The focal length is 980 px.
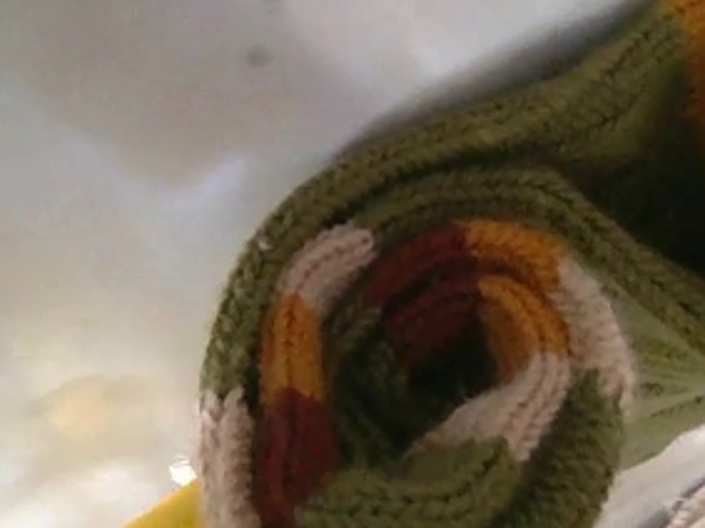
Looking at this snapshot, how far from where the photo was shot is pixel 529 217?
0.271ft

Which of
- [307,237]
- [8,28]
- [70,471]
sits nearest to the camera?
[8,28]

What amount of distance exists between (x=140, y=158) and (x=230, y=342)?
0.016 metres

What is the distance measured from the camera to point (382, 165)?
80 mm

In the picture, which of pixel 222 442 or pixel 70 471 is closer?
pixel 222 442

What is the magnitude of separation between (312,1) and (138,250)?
0.026 meters

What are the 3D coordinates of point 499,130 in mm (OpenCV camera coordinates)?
(12, -11, 81)

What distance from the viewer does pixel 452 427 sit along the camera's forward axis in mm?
75

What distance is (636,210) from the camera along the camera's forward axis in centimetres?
9.4

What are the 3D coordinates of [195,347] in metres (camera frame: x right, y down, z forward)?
(-0.015, 0.008, 0.094)

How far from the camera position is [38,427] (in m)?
0.093

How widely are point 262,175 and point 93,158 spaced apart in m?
0.015

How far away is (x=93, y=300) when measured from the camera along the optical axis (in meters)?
0.082

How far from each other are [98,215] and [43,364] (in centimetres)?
1.9

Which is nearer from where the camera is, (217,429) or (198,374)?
(217,429)

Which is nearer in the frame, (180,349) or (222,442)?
(222,442)

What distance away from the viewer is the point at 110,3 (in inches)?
2.36

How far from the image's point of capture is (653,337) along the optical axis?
0.287ft

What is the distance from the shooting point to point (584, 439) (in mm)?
73

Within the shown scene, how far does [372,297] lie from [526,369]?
0.044ft

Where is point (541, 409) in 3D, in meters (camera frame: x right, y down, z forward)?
(0.014, 0.011, 0.074)

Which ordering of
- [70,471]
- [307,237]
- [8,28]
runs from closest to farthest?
[8,28]
[307,237]
[70,471]
